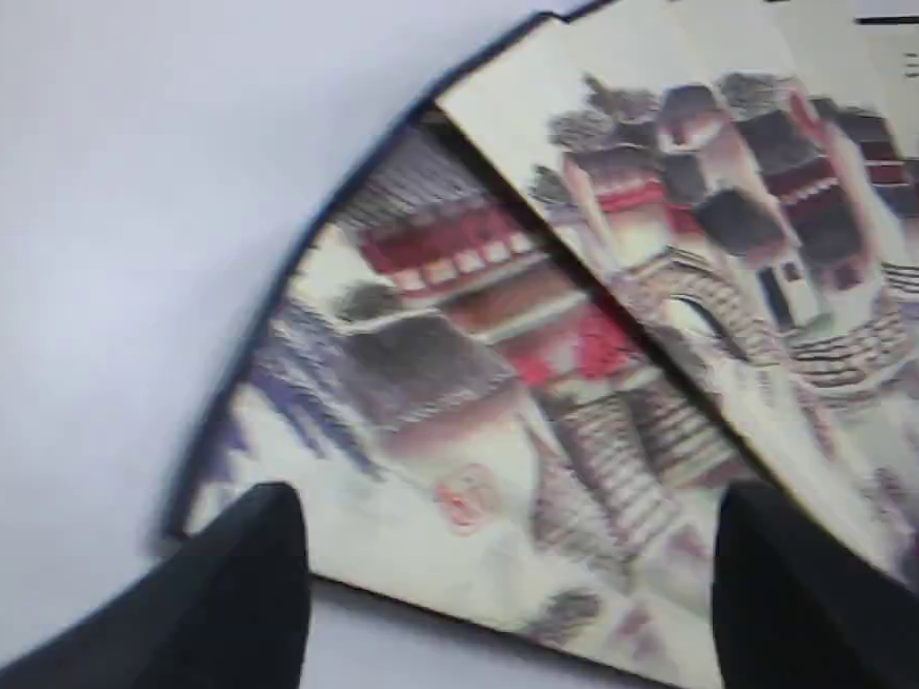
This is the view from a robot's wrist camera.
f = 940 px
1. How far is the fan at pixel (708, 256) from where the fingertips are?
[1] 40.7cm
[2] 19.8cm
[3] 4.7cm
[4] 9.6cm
2
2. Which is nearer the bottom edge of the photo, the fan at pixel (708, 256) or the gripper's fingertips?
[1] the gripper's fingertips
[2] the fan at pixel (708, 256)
1
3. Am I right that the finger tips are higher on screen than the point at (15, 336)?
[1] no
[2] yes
1
